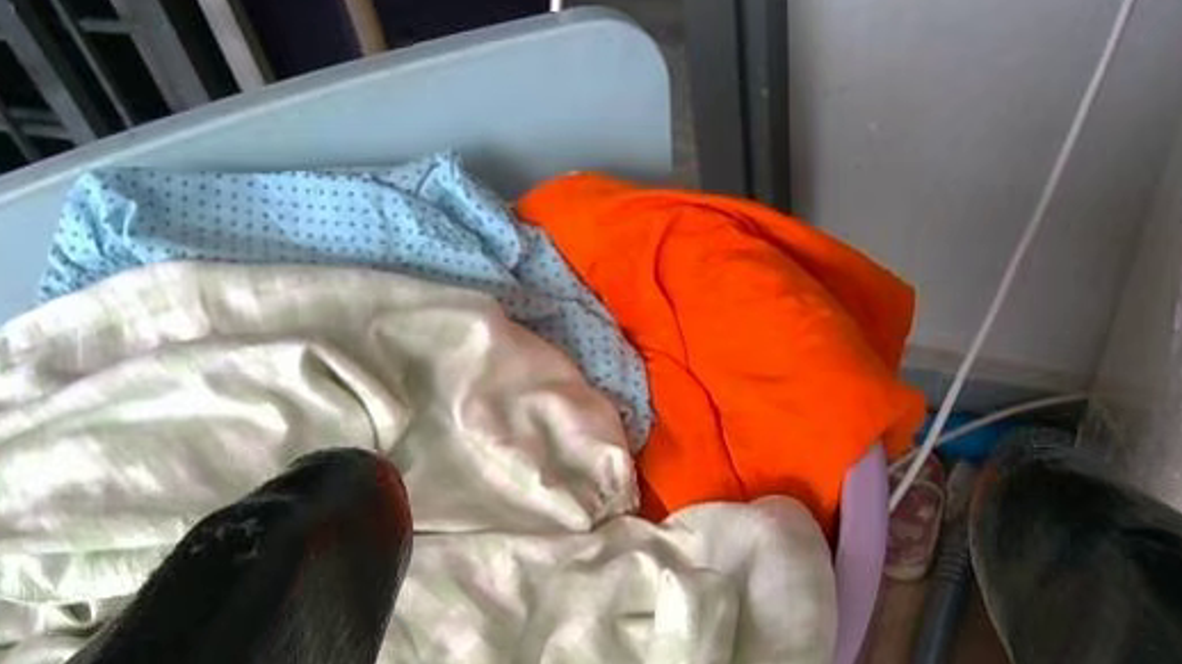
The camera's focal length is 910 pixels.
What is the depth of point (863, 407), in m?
0.311
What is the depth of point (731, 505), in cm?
31.4
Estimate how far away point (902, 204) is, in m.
0.900
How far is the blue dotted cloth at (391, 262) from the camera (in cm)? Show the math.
Actual size ≈ 23.0 cm
Endpoints: (73, 183), (609, 317)
Size in the image = √((609 − 73)² + (317 − 183)²) = 552 px
Distance from the camera = focal length × actual size ÷ size in the image = 910 × 23.0 ÷ 552 = 37.9 cm
